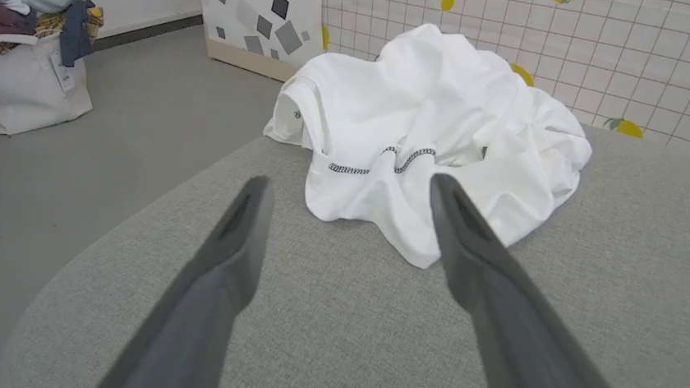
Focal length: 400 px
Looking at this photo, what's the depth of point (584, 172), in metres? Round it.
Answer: 0.37 metres
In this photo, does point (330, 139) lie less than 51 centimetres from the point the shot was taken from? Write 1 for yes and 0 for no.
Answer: 1
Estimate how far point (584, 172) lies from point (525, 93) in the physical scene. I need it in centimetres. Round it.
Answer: 9 centimetres
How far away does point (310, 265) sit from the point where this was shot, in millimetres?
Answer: 276 millimetres
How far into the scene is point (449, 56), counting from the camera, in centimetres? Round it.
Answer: 36 centimetres
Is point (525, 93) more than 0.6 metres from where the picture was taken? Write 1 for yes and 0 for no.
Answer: 0
